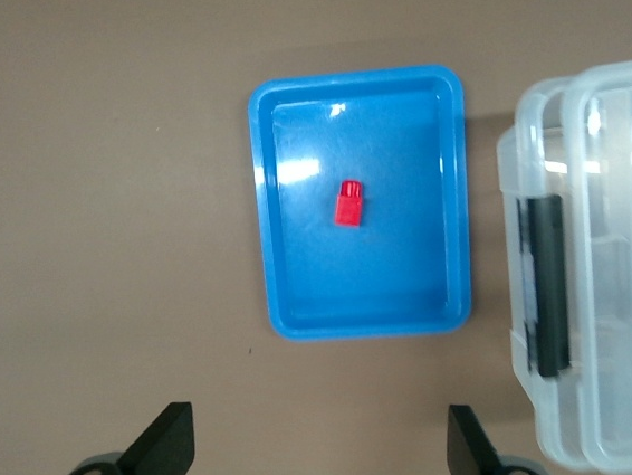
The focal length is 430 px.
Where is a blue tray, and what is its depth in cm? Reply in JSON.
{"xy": [384, 127], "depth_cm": 55.4}
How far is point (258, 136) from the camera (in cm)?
53.9
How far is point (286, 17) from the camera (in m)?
0.536
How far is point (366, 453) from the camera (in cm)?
62.6
